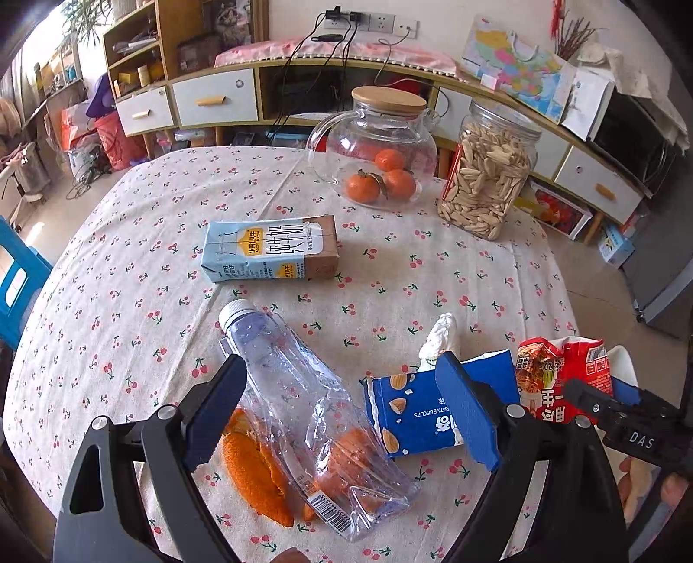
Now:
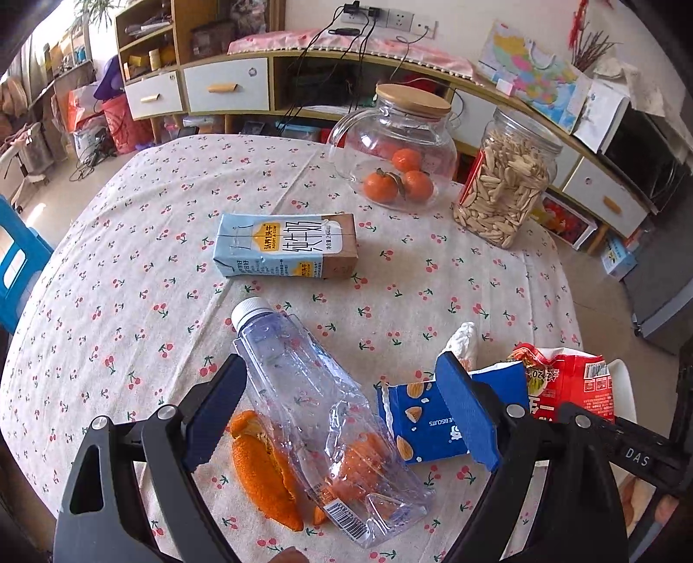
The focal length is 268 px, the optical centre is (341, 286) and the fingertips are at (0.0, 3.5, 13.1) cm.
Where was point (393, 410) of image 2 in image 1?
[378, 403]
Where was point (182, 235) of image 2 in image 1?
[173, 246]
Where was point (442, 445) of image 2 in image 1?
[428, 437]
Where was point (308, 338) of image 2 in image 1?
[291, 336]
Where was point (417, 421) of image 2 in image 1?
[402, 412]
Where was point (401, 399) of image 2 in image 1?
[385, 391]
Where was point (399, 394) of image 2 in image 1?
[383, 387]
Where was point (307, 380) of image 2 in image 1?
[293, 378]
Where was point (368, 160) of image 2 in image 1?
[352, 162]
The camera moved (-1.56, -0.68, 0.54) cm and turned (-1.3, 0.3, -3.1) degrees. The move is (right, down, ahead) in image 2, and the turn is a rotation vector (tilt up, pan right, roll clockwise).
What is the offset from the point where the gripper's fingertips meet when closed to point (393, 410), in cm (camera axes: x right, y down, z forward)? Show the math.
Same point in image 1: (378, 403)
Lens distortion: too large to triangulate
Depth ≈ 16.4 cm
Right of the camera ≈ 3.5 cm
Down from the camera ≈ 8.4 cm
From the fingertips = (right, down, depth) - fingertips = (3.5, 8.4, 16.4) - (0.0, 3.5, 13.1) = (3.5, 4.9, 3.3) cm
Between the fingers? no
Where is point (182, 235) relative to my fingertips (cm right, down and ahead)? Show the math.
Same point in image 1: (173, 246)
Lens distortion: too large to triangulate
Depth ≈ 25.2 cm
Right of the camera ≈ -17.5 cm
Down from the camera ≈ -5.6 cm
From the fingertips = (right, down, depth) - fingertips = (-17.5, -5.6, 25.2) - (0.0, 3.5, 13.1) = (-17.5, -9.1, 12.1) cm
Between the fingers? no
